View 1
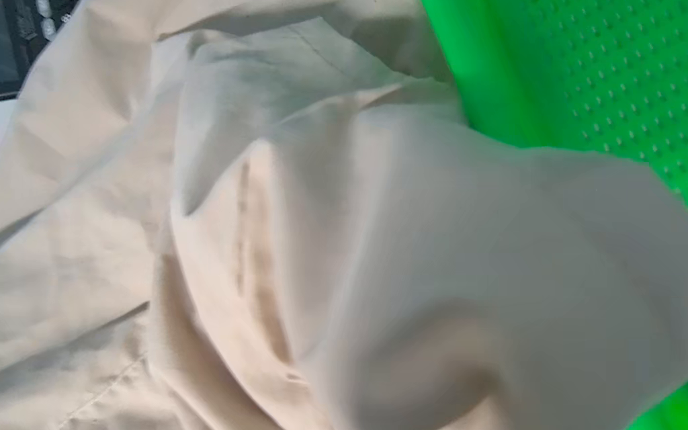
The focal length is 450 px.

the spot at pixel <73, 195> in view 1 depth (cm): 29.5
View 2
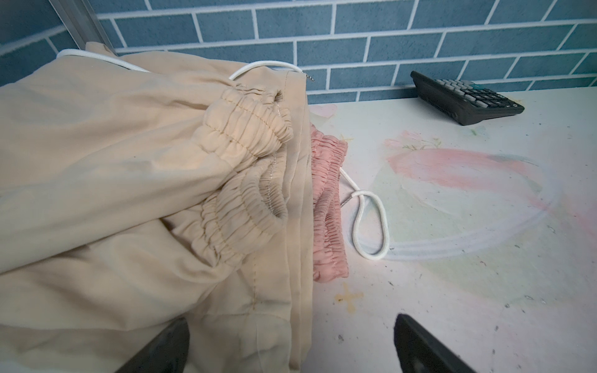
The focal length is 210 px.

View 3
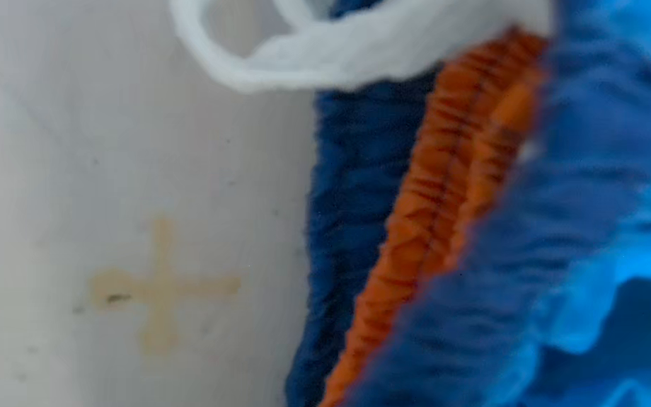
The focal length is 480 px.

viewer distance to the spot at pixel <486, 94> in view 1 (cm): 16.7
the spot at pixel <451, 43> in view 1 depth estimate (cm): 17.6
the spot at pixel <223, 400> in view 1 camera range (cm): 23.1
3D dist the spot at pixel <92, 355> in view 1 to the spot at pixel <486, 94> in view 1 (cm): 23.9
